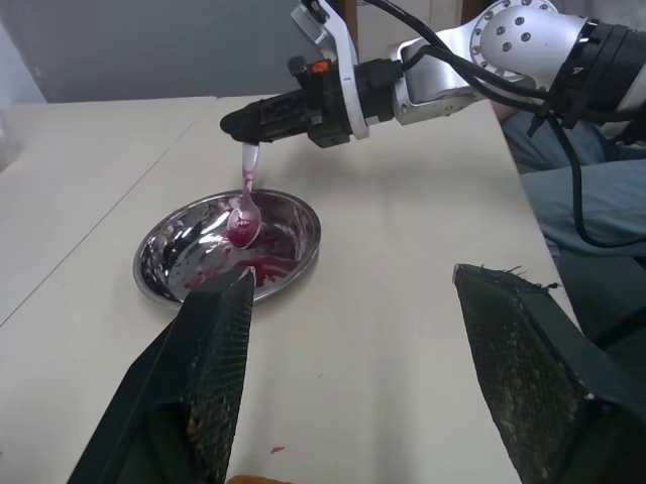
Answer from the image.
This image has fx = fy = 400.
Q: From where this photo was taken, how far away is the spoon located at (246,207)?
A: 32.7 centimetres.
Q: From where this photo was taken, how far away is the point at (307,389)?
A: 22.0 centimetres.
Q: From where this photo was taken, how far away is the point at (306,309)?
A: 26.5 centimetres.
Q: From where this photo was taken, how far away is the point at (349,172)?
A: 38.9 centimetres.
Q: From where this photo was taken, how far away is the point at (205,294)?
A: 7.8 centimetres.
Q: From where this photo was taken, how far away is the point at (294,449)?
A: 19.6 centimetres.
